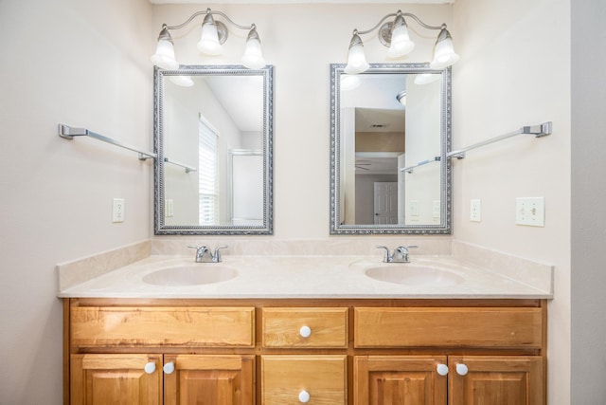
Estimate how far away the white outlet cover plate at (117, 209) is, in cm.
122.9
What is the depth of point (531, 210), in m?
0.971
